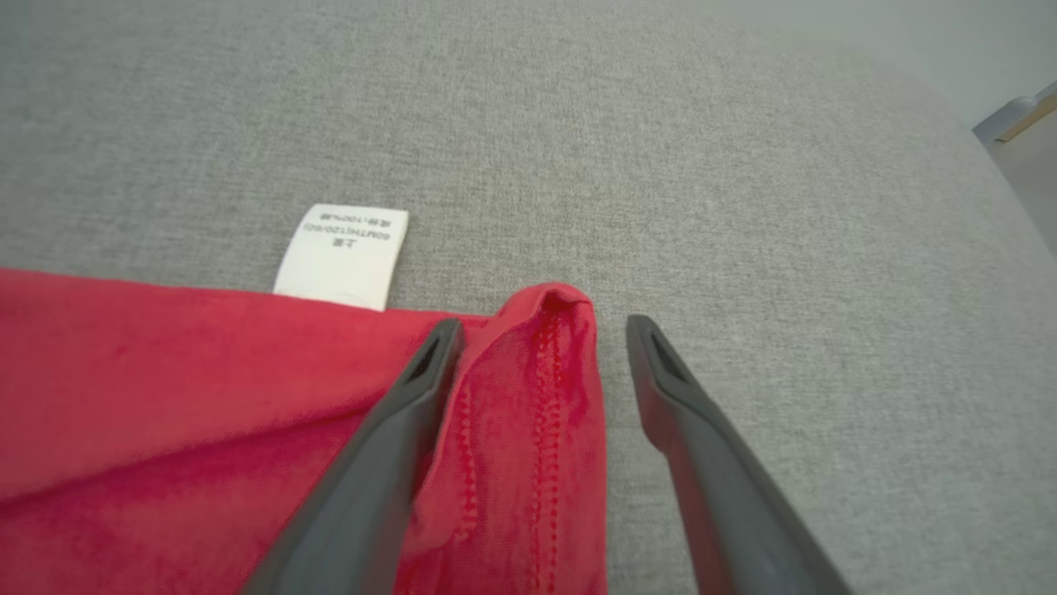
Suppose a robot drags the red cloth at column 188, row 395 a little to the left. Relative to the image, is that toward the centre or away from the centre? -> Away from the centre.
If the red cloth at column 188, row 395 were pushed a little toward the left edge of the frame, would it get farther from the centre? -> Yes.
